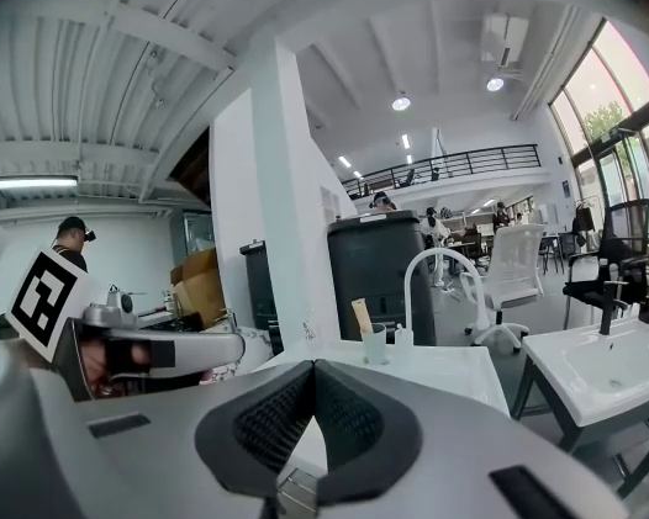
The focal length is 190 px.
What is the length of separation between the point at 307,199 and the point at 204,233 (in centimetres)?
181.1

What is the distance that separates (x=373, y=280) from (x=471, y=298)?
0.915 meters

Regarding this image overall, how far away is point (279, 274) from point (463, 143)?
6621 millimetres

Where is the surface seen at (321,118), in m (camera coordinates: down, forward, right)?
(-4.212, 4.899, -0.062)

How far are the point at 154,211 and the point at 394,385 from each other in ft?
13.201

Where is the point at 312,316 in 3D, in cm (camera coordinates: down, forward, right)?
(20.4, 65.0, -4.2)

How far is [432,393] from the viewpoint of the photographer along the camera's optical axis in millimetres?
61

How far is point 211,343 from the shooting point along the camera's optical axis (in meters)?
0.121

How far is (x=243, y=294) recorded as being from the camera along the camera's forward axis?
56.30 inches

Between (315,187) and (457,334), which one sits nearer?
(315,187)

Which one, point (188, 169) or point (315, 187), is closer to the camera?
point (315, 187)

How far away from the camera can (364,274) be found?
3.107 feet

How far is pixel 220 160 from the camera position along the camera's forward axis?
141.8 cm

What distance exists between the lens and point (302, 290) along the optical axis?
0.754 meters

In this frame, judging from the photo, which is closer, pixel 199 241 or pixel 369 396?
pixel 369 396

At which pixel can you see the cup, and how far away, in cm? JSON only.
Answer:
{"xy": [376, 343], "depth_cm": 52.7}

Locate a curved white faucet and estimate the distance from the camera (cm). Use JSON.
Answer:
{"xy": [479, 297], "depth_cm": 32.1}

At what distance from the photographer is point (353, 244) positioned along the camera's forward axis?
37.61 inches

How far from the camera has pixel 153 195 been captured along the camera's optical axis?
229.2 cm
